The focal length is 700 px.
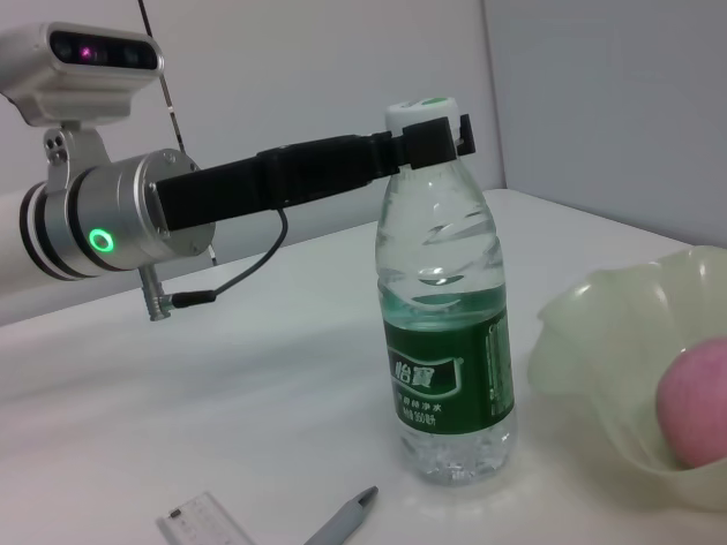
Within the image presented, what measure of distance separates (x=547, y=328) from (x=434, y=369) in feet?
0.28

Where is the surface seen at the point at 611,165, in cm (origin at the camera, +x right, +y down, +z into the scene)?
(23.1, -10.0, 65.3)

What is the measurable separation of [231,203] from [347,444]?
0.520 ft

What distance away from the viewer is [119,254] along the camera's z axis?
35.5 cm

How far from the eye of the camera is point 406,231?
0.31 metres

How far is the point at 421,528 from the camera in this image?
32.2 centimetres

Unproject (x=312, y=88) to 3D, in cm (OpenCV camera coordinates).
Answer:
(-5.6, -20.3, 77.0)

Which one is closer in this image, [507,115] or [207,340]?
[207,340]

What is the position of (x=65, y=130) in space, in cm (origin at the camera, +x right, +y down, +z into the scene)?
(-15.2, -7.2, 36.2)

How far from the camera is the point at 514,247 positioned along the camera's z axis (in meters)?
0.64

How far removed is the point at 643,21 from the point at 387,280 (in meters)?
0.39

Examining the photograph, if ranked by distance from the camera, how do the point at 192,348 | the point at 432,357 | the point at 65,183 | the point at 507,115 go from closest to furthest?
1. the point at 432,357
2. the point at 65,183
3. the point at 192,348
4. the point at 507,115

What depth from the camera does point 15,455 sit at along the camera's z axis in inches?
17.66

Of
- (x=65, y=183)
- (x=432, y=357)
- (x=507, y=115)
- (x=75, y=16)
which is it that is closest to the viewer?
(x=432, y=357)

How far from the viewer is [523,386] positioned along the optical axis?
1.371ft

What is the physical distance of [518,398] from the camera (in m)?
0.41

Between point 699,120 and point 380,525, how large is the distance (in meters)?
0.41

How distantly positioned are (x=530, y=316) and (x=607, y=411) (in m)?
0.15

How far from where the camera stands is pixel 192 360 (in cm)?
53.5

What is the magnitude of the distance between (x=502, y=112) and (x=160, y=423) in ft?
1.75

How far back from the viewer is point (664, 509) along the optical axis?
0.31 metres

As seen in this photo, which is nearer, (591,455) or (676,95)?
(591,455)

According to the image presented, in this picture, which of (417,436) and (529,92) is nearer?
(417,436)
